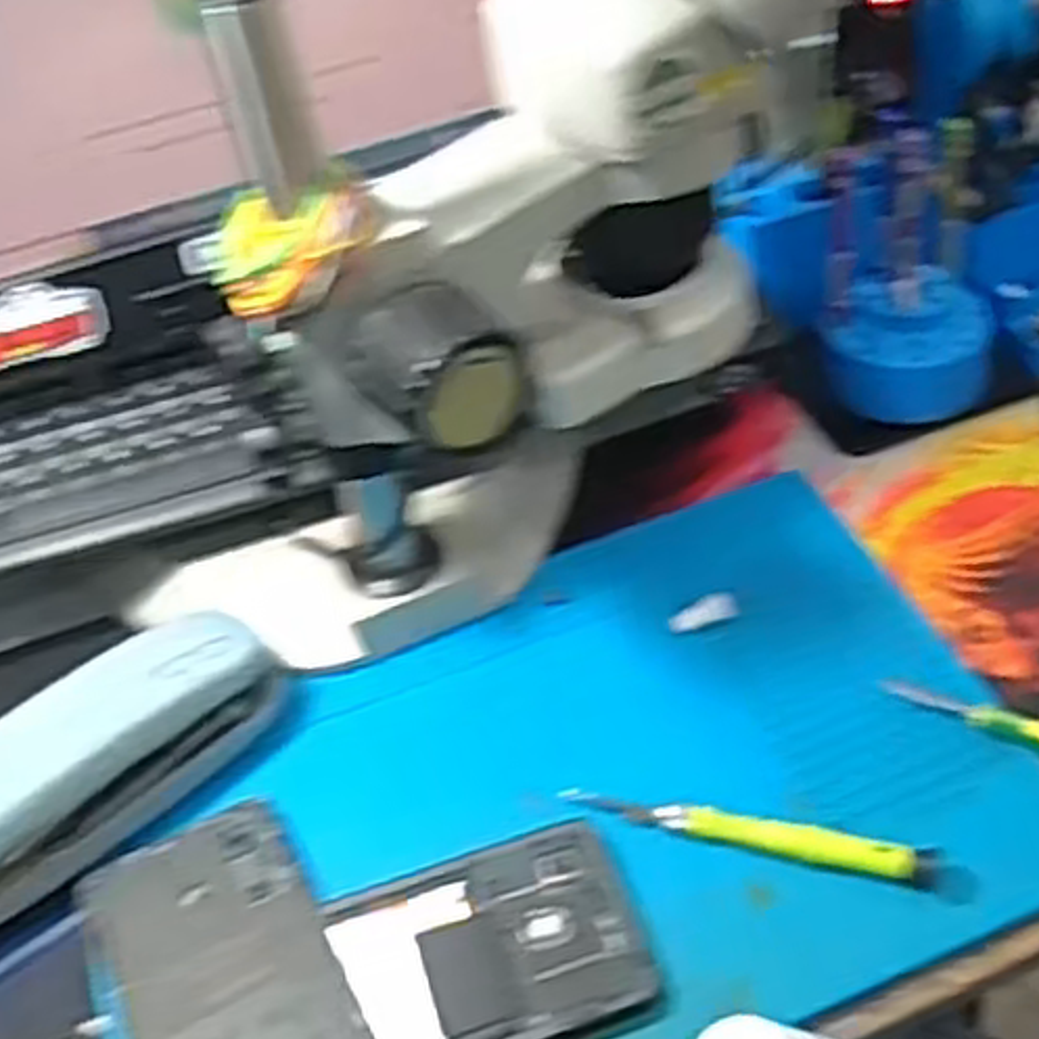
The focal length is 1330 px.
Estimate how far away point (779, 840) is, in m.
0.47
